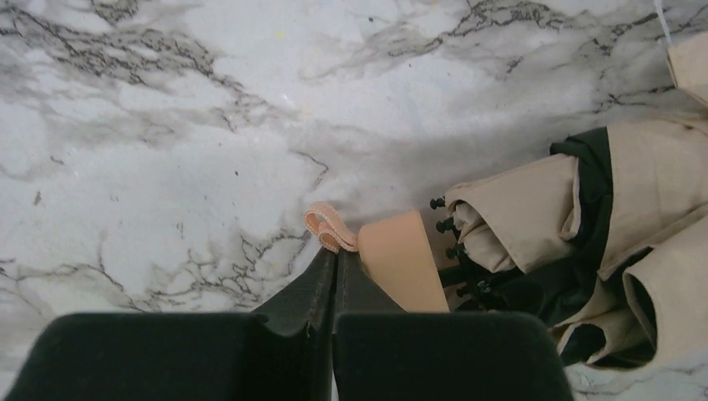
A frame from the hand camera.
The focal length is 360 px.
- Does the long tan strap at (326, 225) measure less than 1 in from side to side?
A. No
B. Yes
- B.
- Work out how far the long tan strap at (326, 225) is from the camera's viewpoint.
A. 5.6 in
B. 8.6 in
C. 13.3 in
- A.
